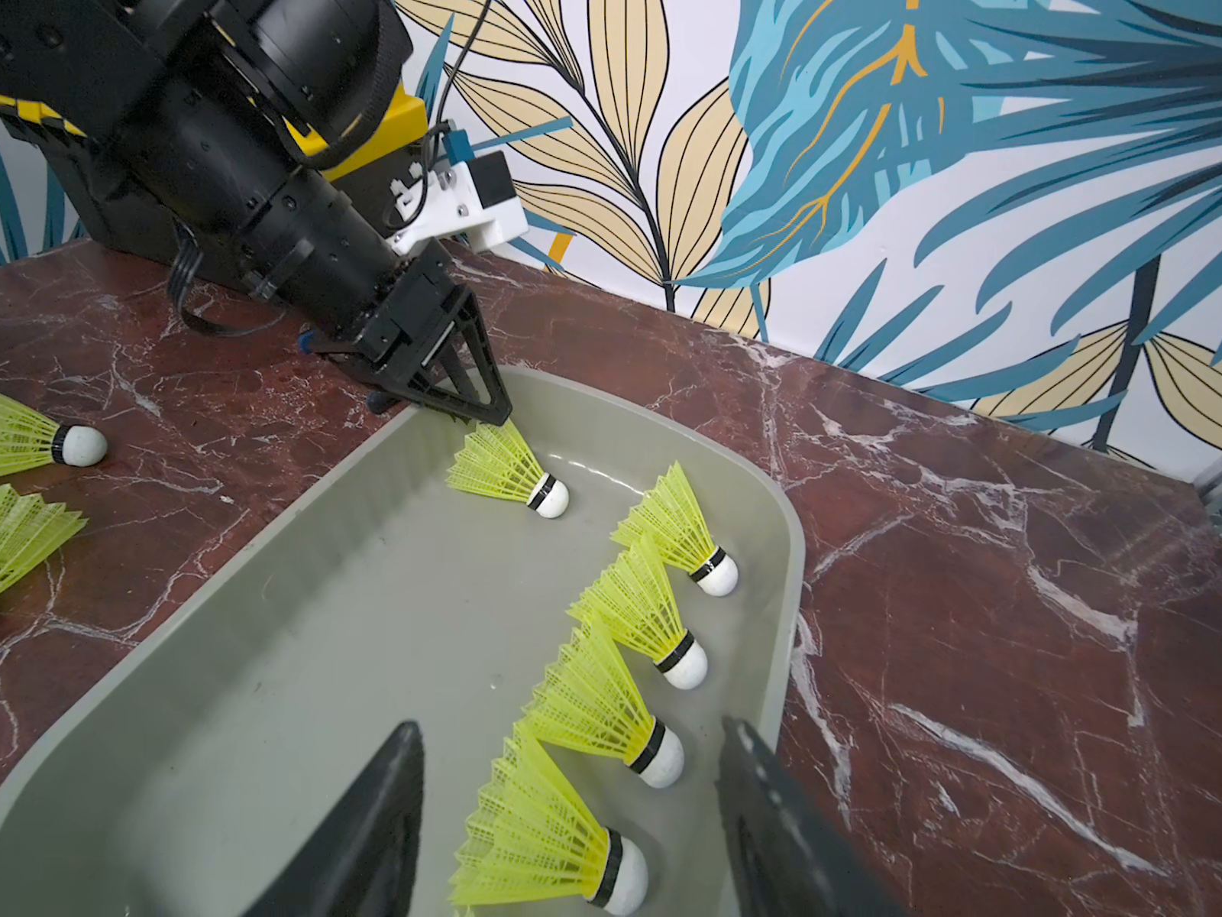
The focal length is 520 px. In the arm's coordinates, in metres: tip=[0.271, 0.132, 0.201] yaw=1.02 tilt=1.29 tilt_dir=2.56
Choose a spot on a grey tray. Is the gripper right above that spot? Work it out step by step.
Grey tray: pixel (386, 609)
Spot straight below the gripper: (533, 905)
Offset right in the picture: about -0.095 m
Offset up in the picture: about 0.132 m
Picture right, in the arm's axes = (cos(yaw), sin(yaw)) = (cos(1.02), sin(1.02)) = (0.523, 0.852)
Picture up, in the arm's axes = (-sin(yaw), cos(yaw)) = (-0.852, 0.523)
Move = offset right * picture right + offset up * picture up = -0.095 * (0.523, 0.852) + 0.132 * (-0.852, 0.523) = (-0.162, -0.012) m
Goal = tip + move = (0.271, 0.132) + (-0.162, -0.012) = (0.109, 0.120) m
Distance to move = sqrt((-0.162)^2 + (-0.012)^2) = 0.162 m
Lined up (within 0.02 m)? 0.162 >= 0.02, so no
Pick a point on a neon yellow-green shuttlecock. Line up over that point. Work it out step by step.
Neon yellow-green shuttlecock: pixel (670, 517)
Spot straight below the gripper: (533, 905)
Offset right in the picture: about 0.072 m
Offset up in the picture: about 0.172 m
Picture right, in the arm's axes = (cos(yaw), sin(yaw)) = (cos(1.02), sin(1.02)) = (0.523, 0.852)
Picture up, in the arm's axes = (-sin(yaw), cos(yaw)) = (-0.852, 0.523)
Move = offset right * picture right + offset up * picture up = 0.072 * (0.523, 0.852) + 0.172 * (-0.852, 0.523) = (-0.109, 0.151) m
Goal = tip + move = (0.271, 0.132) + (-0.109, 0.151) = (0.162, 0.283) m
Distance to move = sqrt((-0.109)^2 + 0.151^2) = 0.186 m
Lined up before moving (within 0.02 m)? 0.186 >= 0.02, so no
